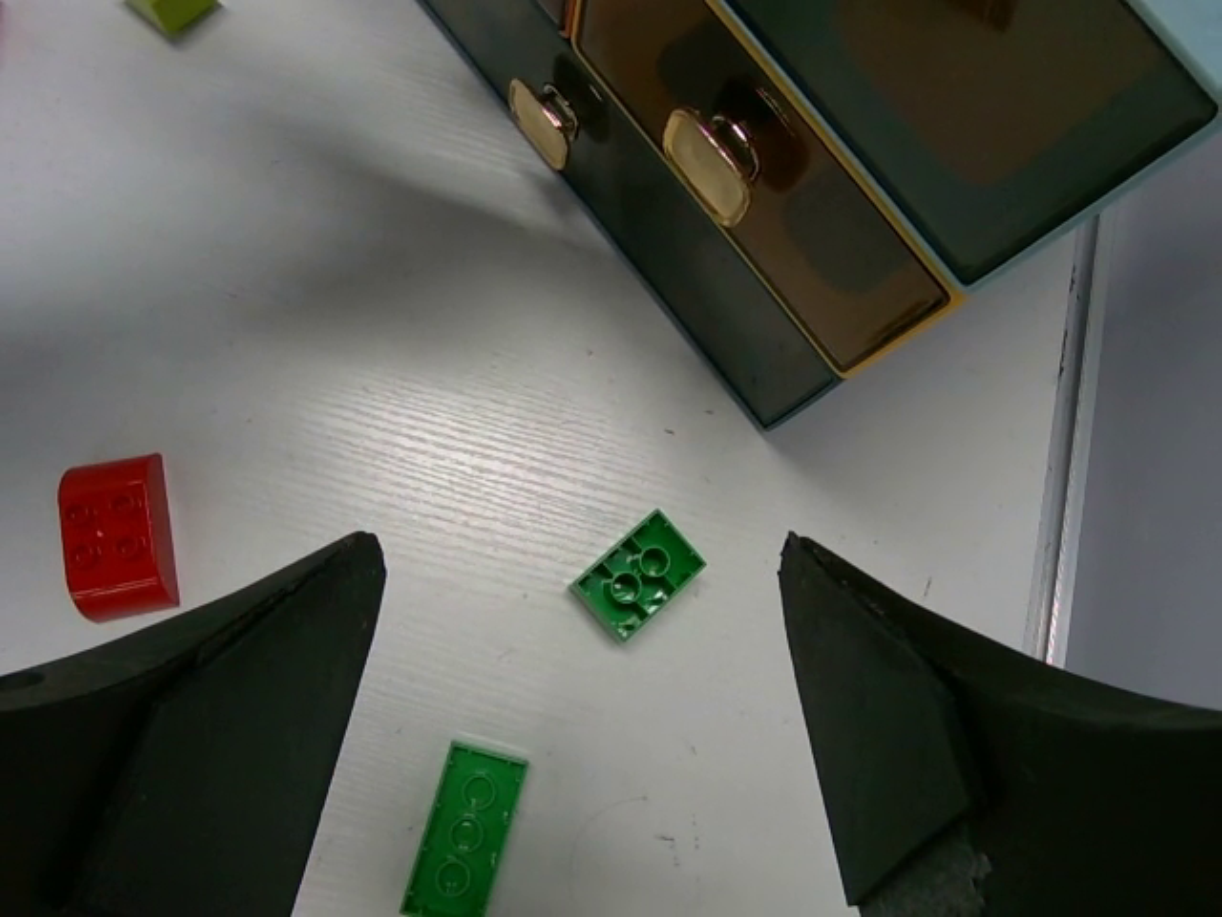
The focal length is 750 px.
Question: Looking at a see-through print of this image from the printed side, is the green lego seen at <634, 581> to the right or left of the red lego seen at <121, 574>?
Answer: right

Question: If the red lego seen at <121, 574> tows the green lego seen at <634, 581> behind it, which way is the pair heading in the image, right or left?
Answer: left

